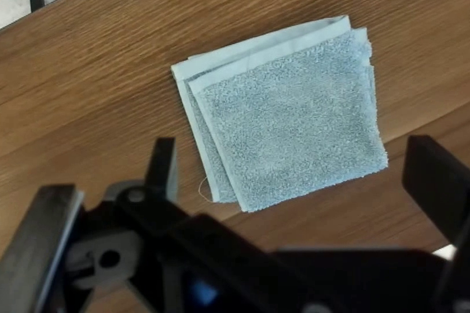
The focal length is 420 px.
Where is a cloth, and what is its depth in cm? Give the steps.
Pixel: (297, 121)
Edge pixels: (196, 142), (375, 85)
Apparent span = sqrt((375 - 196)^2 + (142 - 85)^2) = 188 px
Real span ≈ 18.8 cm
Depth = focal length * real span / apparent span = 420 * 18.8 / 188 = 42.0 cm
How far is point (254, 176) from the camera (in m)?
0.440
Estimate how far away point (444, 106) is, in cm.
45.8
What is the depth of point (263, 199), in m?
0.443
